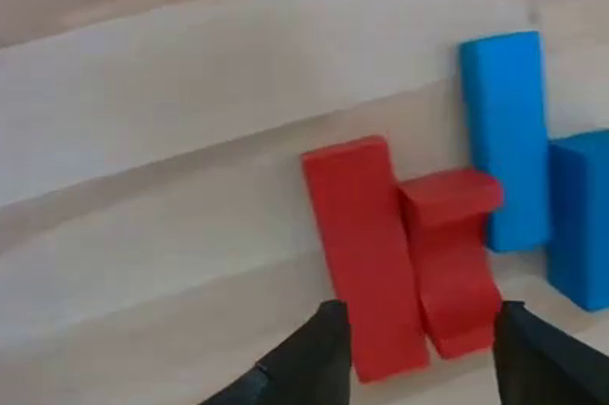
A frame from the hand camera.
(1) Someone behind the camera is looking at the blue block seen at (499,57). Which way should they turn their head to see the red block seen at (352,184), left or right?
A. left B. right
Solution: A. left
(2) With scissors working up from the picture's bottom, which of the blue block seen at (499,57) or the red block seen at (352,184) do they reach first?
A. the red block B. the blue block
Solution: A. the red block
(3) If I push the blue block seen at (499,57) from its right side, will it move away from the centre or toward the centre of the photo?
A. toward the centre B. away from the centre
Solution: A. toward the centre
